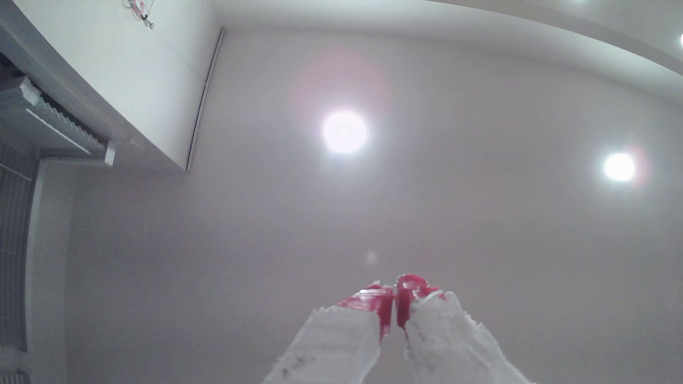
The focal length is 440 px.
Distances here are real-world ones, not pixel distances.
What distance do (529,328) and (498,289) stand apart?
93 mm

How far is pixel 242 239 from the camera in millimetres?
686

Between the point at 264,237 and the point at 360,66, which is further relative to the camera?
the point at 360,66

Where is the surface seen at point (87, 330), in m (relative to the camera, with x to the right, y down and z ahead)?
(-0.508, 0.244, 0.632)

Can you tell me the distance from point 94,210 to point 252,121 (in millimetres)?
353

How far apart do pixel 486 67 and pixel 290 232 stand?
0.48 m

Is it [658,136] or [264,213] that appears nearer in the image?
[264,213]

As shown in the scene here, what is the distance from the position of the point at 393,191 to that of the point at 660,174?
624 millimetres

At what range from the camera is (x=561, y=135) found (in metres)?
0.76

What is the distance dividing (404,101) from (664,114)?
0.67 meters

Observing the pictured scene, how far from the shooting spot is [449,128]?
0.75 m

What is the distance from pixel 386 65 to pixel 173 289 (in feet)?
1.79

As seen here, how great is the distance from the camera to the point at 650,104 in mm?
796

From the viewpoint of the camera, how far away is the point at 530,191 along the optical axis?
2.381 feet

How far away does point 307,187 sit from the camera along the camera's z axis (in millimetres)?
711

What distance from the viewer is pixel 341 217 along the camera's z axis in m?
0.70

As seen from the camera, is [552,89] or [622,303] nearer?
[622,303]

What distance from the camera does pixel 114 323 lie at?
63.9 centimetres

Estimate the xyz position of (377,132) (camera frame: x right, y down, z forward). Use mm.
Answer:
(31, -116, 737)

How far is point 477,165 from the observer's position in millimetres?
732

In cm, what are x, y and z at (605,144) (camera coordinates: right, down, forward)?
(50.7, -11.7, 76.1)
